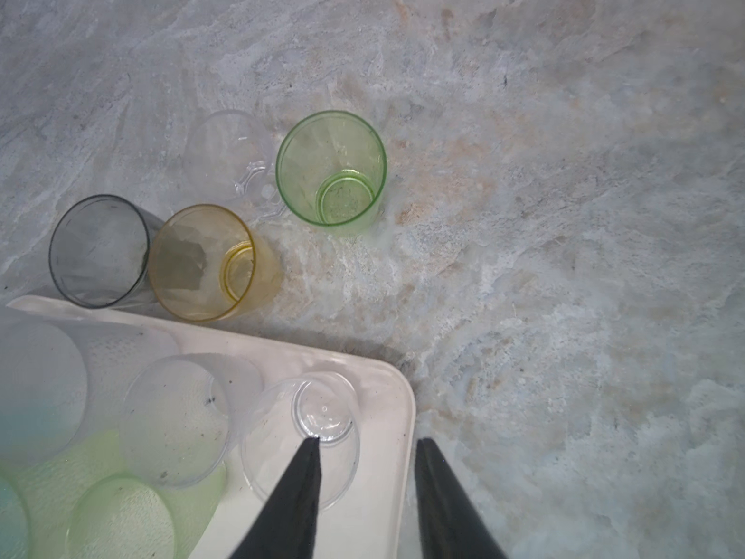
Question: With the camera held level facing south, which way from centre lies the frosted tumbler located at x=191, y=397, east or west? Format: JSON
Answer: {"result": "east"}

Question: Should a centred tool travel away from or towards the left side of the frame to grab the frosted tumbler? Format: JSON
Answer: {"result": "towards"}

